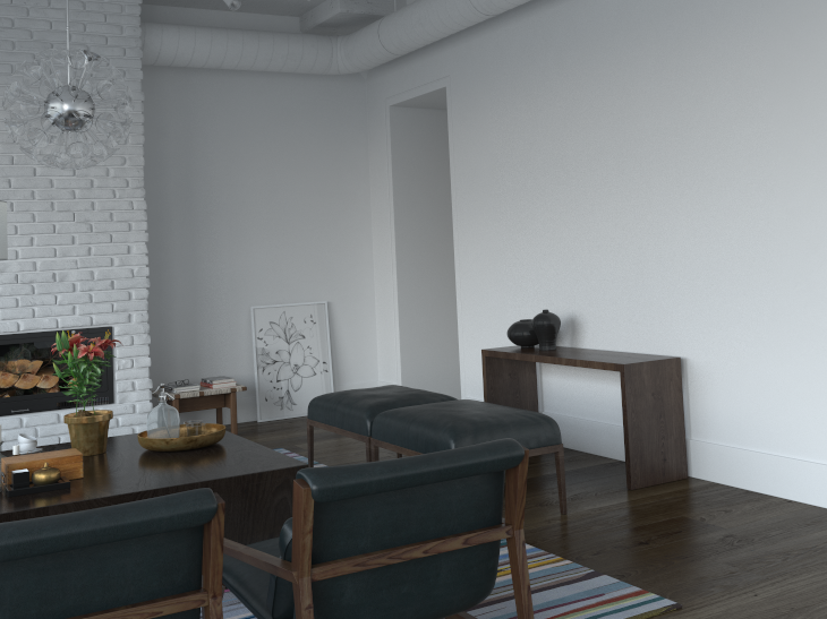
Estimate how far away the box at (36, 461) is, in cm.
394.0
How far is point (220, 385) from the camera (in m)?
7.317
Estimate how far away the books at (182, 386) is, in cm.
718.0
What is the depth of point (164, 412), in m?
4.468
